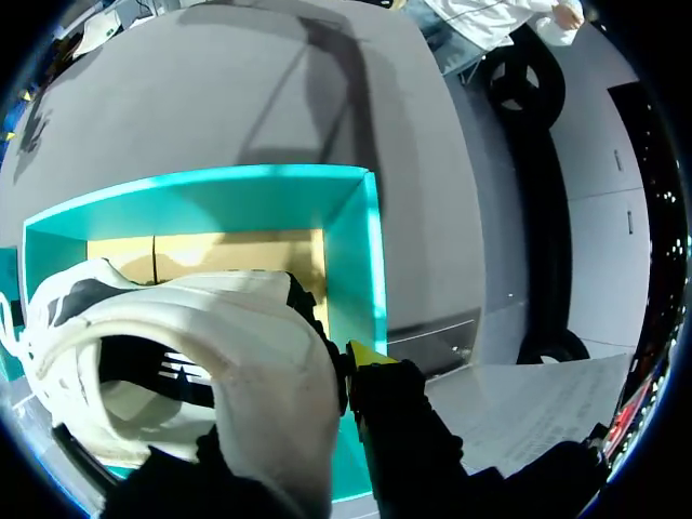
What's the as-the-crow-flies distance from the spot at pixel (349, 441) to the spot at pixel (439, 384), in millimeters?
I get 187 millimeters.
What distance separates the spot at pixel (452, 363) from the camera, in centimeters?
32.5 centimeters from the camera.
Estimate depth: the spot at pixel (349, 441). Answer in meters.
Depth: 0.202 meters.
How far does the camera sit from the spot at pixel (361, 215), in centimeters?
It's roughly 14.9 centimeters from the lens.
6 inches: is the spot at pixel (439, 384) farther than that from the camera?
yes
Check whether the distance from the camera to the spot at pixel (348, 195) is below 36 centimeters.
yes
